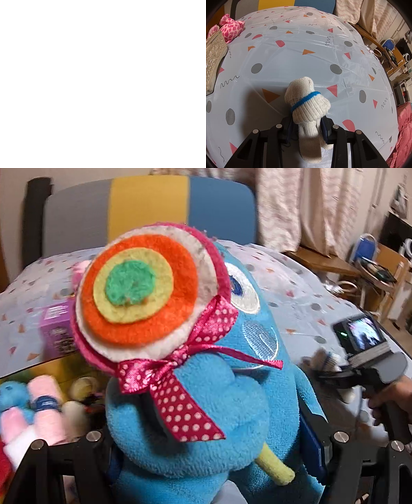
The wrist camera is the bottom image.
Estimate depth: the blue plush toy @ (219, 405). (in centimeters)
Approx. 6 centimetres.
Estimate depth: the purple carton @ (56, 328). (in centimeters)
Approx. 27 centimetres.
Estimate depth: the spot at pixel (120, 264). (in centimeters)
Approx. 6 centimetres.
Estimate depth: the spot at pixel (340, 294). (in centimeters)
Approx. 114 centimetres.
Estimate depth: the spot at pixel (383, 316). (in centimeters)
Approx. 162 centimetres.
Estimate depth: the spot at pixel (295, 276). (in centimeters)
Approx. 76 centimetres.
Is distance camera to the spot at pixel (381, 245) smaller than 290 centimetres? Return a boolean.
True
